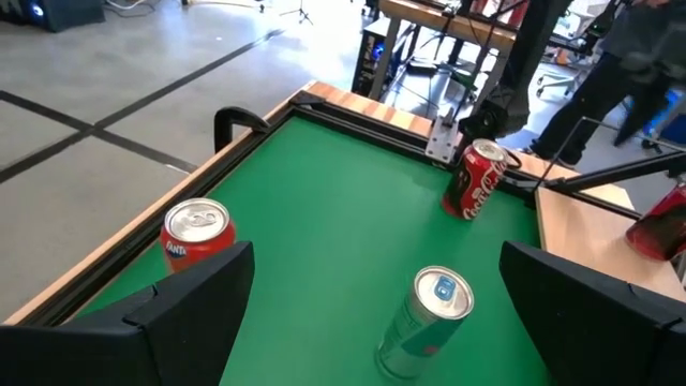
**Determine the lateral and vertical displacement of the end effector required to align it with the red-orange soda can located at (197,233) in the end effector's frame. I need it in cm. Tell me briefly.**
Move 13.7 cm left and 7.4 cm down.

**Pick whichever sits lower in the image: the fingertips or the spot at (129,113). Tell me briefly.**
The fingertips are lower in the image.

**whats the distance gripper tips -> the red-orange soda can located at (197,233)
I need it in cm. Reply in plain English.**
Distance from the fingertips to the red-orange soda can located at (197,233): 23.2 cm.

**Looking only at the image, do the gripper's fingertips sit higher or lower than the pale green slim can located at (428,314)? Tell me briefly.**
In the image, the gripper's fingertips appear higher than the pale green slim can located at (428,314).

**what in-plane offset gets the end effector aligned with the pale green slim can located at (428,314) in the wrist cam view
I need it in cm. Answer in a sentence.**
To line the gripper up with the pale green slim can located at (428,314), it should move 5.5 cm right and 12.7 cm down.

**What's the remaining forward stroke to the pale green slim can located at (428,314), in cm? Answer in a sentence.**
Along the gripper's pointing direction, the pale green slim can located at (428,314) lies ahead of the fingertips by 13.3 cm.

